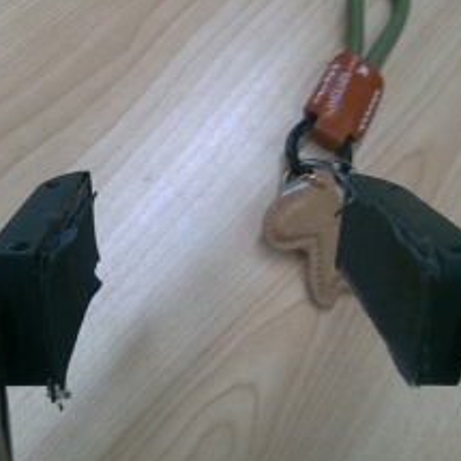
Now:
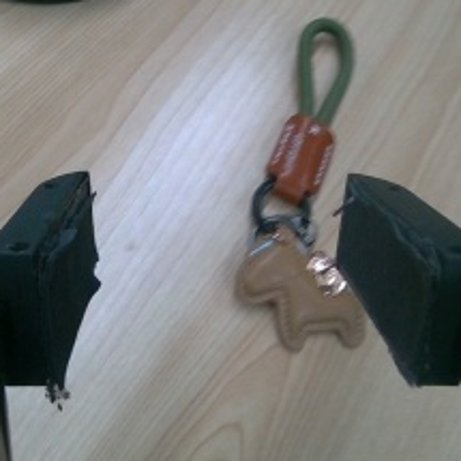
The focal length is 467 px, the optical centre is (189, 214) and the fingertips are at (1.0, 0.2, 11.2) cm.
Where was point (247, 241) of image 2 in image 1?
[279, 183]
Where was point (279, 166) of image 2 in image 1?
[321, 104]
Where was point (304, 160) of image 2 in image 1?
[349, 101]
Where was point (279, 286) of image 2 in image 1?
[313, 233]
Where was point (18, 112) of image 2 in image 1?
[34, 26]
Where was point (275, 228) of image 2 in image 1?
[312, 170]
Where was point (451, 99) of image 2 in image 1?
out of view
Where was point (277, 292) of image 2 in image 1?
[310, 240]
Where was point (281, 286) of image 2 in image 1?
[315, 233]
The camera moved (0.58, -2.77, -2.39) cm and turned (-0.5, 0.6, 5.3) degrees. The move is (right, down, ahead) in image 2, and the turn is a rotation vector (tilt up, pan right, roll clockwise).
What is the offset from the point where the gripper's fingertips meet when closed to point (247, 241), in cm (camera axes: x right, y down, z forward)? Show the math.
Match in image 1: (279, 183)
Lens distortion: small
With the camera's turn undone = (279, 183) rotated by (0.5, -0.6, -5.3) degrees = (271, 171)
Shift in y = 171 - 241 = -70 px
Pixels from centre = 171 - 214 = -43 px
Depth = (focal length * move down - pixels from centre * move ahead) / shift = (467 * (-2.77) - (-43) * (-2.39)) / (-70) = (-1293.59 - 102.77) / (-70) = -1396.36 / (-70) = 19.9 cm
Right of the camera = (x - centre x) * depth / focal length = (247 - 189) * 19.9 / 467 = 2.5 cm
Down from the camera = (y - centre y) * depth / focal length = (241 - 214) * 19.9 / 467 = 1.2 cm
From the fingertips = (right, down, depth) - fingertips = (2.5, 1.2, 19.9) - (1.0, 0.2, 11.2) = (1.5, 1.0, 8.7) cm
Would closing now pinch that exact spot? no
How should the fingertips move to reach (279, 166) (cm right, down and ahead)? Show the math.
Match in image 1: (321, 104)
Lens distortion: small
With the camera's turn undone = (321, 104) rotated by (0.5, -0.6, -5.3) degrees = (305, 89)
Shift in y = 89 - 166 = -77 px
Pixels from centre = 89 - 214 = -125 px
Depth = (focal length * move down - pixels from centre * move ahead) / shift = (467 * (-2.77) - (-125) * (-2.39)) / (-77) = (-1293.59 - 298.75) / (-77) = -1592.34 / (-77) = 20.7 cm
Right of the camera = (x - centre x) * depth / focal length = (279 - 189) * 20.7 / 467 = 4.0 cm
Down from the camera = (y - centre y) * depth / focal length = (166 - 214) * 20.7 / 467 = -2.1 cm
From the fingertips = (right, down, depth) - fingertips = (4.0, -2.1, 20.7) - (1.0, 0.2, 11.2) = (3.0, -2.3, 9.5) cm
Would closing now pinch that exact spot? no
